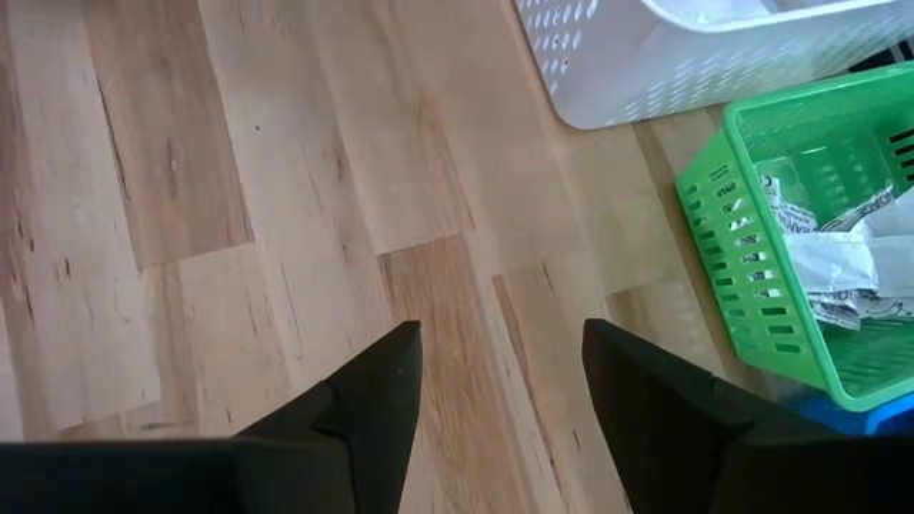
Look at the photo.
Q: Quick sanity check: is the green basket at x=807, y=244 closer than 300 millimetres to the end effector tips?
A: Yes.
